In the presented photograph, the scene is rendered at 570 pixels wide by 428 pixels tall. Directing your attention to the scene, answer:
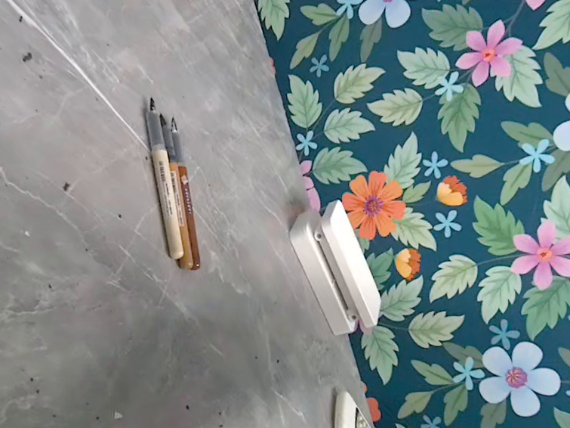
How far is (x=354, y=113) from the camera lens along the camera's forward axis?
764 millimetres

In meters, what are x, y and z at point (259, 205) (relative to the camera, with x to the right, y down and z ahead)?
(-0.032, -0.006, 0.551)

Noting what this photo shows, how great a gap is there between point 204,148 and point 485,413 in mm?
499

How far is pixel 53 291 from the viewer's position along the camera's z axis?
26.2 centimetres

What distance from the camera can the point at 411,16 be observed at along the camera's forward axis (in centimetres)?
74.0

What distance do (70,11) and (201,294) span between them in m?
0.213

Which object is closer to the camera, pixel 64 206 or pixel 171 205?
pixel 64 206

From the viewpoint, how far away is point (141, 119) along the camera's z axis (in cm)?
39.7

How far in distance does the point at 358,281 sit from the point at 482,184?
0.217 m

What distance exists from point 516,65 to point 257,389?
0.506m

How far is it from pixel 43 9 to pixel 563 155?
59.2 centimetres

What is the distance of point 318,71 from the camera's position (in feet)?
2.577

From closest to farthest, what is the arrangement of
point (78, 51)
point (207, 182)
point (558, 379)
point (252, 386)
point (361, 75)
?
point (78, 51)
point (252, 386)
point (207, 182)
point (558, 379)
point (361, 75)

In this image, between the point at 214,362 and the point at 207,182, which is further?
the point at 207,182

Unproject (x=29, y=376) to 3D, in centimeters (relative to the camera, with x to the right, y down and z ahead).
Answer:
(-12.7, 7.5, 22.9)

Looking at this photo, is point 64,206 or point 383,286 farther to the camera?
point 383,286

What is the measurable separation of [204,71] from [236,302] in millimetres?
231

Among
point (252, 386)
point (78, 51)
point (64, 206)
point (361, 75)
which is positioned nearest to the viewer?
point (64, 206)

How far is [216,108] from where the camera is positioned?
53.1 cm

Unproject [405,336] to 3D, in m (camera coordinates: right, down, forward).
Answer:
(0.163, 0.166, 0.725)

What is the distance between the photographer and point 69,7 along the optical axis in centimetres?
36.2

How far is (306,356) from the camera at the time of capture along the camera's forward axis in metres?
0.537

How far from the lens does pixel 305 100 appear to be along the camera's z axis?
2.601 ft
